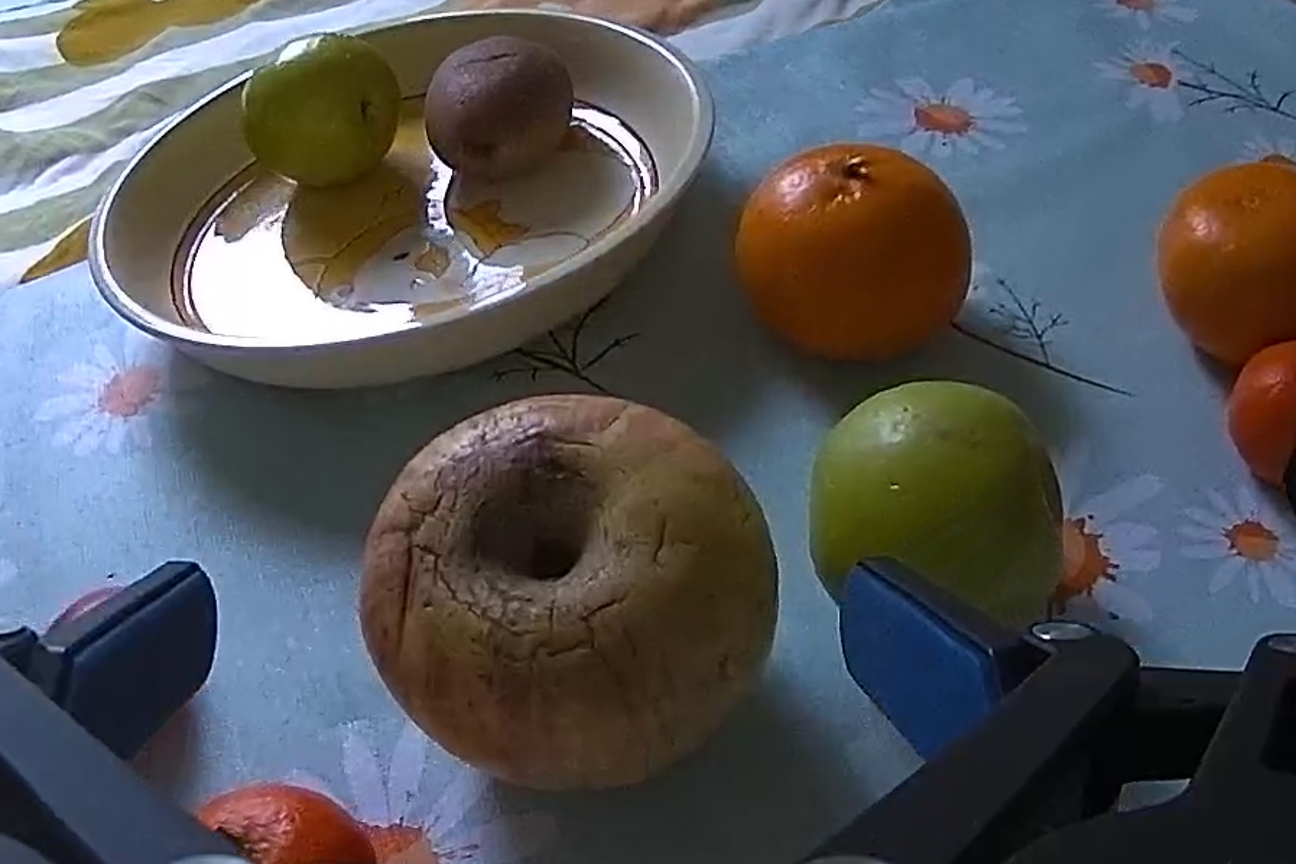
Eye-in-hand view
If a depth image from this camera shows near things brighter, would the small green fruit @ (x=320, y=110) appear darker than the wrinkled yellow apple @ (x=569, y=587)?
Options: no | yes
yes
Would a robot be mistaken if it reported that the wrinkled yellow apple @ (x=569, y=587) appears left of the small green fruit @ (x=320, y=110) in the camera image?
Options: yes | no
yes
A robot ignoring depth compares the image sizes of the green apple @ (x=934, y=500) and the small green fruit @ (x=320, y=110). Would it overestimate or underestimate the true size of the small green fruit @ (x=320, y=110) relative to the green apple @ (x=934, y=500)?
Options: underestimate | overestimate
underestimate
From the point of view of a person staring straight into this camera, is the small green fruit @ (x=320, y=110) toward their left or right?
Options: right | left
right
